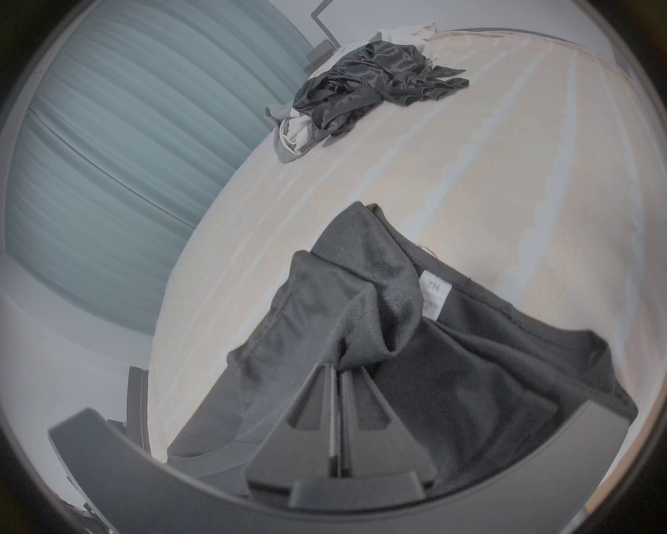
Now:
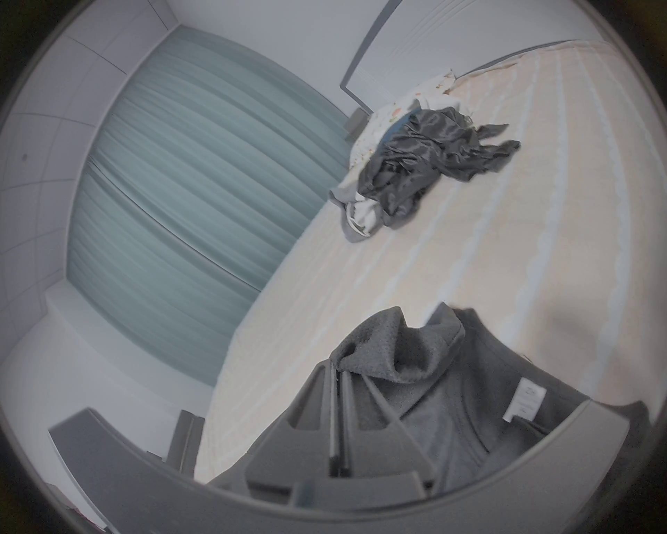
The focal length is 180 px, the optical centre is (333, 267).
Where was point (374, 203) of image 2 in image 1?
[308, 119]
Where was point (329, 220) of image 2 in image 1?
[269, 147]
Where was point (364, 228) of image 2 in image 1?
[295, 146]
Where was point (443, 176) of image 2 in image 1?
[385, 102]
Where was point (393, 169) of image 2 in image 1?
[334, 88]
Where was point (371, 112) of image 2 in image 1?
[339, 46]
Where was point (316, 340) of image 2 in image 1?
[234, 257]
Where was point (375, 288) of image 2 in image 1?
[293, 199]
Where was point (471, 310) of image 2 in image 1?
[375, 206]
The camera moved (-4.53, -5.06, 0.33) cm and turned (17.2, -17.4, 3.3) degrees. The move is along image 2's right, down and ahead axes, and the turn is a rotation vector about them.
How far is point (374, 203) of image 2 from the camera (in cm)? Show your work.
Same point in image 1: (308, 119)
Lens distortion: too large to triangulate
Estimated depth ≈ 32.9 cm
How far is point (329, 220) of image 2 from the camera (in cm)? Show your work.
Same point in image 1: (269, 147)
Lens distortion: too large to triangulate
Estimated depth ≈ 75.6 cm
